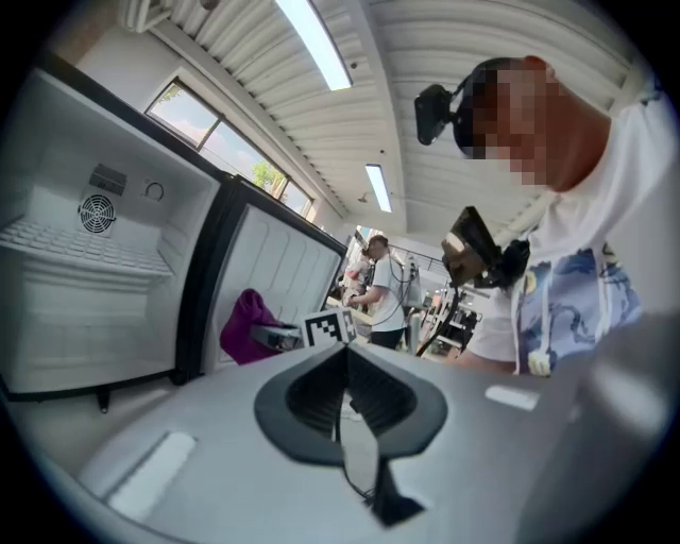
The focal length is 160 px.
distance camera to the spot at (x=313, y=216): 347 centimetres
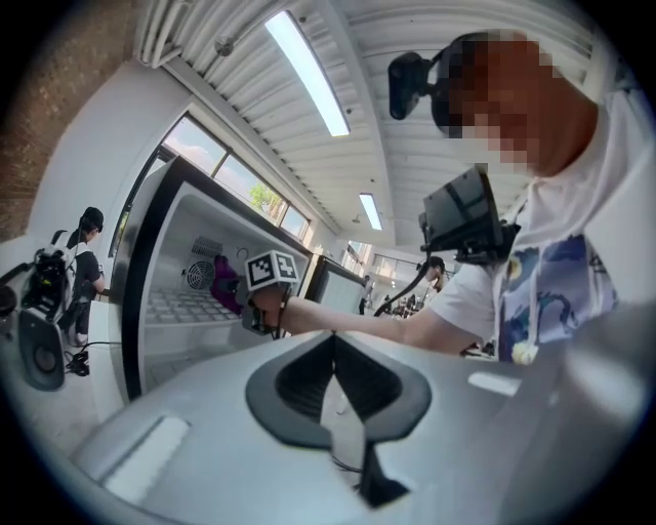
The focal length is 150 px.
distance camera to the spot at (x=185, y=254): 29 centimetres
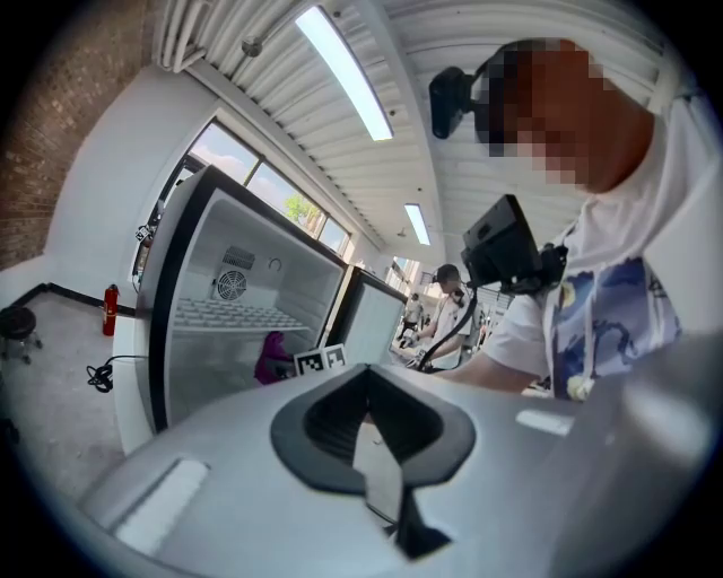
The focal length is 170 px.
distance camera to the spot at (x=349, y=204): 318 centimetres
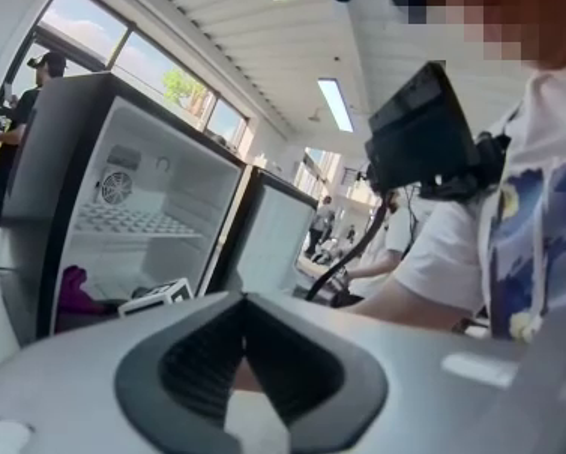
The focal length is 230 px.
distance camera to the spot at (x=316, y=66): 220 centimetres
